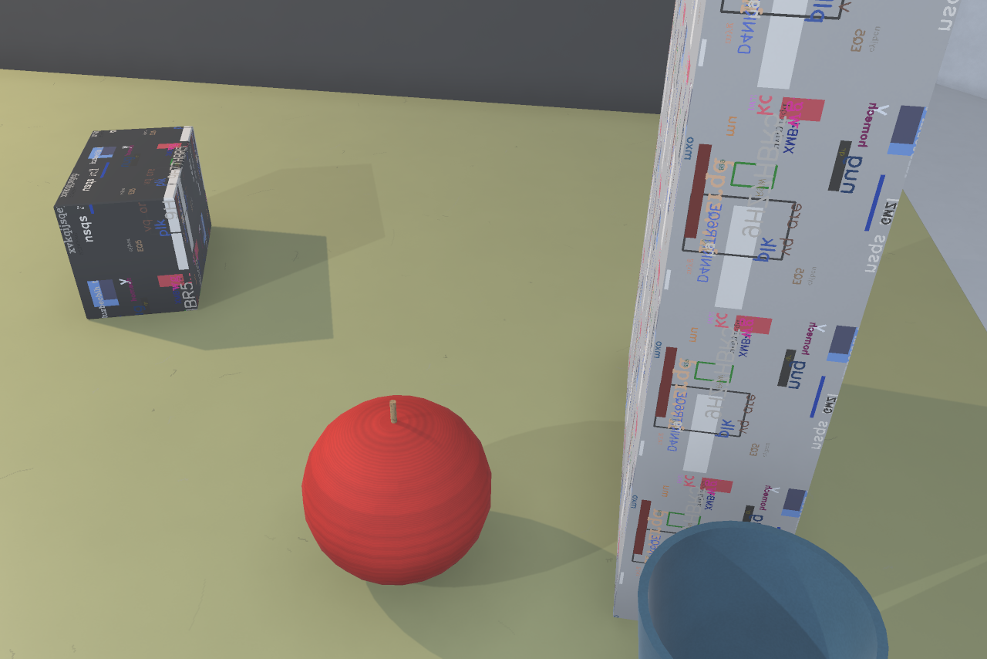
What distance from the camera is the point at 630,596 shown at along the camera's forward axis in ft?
1.140

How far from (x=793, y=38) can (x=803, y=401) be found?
0.119 metres

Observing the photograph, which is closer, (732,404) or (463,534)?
(732,404)

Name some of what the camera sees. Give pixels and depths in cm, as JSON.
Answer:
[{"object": "box", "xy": [136, 222], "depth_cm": 50.5}]

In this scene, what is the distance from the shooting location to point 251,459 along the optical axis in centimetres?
43.2

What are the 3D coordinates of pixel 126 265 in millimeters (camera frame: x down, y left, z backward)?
(-39, 224, -519)

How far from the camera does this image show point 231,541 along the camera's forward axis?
1.271 ft

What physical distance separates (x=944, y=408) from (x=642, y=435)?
10.51 inches

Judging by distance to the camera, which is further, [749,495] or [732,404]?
[749,495]

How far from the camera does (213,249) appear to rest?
0.612 m

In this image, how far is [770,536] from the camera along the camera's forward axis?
0.280m

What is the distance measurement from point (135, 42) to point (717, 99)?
2.749ft

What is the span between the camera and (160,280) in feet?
1.735

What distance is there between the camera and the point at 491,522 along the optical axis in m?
0.400

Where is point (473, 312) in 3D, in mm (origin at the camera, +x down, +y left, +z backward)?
(-11, 13, -550)

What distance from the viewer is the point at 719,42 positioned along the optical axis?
223 mm

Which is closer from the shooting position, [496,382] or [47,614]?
[47,614]

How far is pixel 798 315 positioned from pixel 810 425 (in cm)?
4.4
